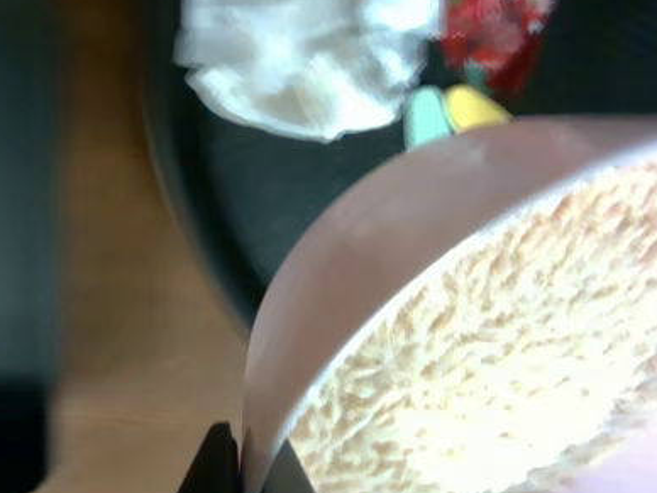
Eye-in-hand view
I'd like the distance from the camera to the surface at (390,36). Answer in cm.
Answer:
Around 16.3 centimeters
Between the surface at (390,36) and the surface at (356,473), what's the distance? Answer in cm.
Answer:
Around 11.9 centimeters
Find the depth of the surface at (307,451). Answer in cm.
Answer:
Around 12.6 centimeters
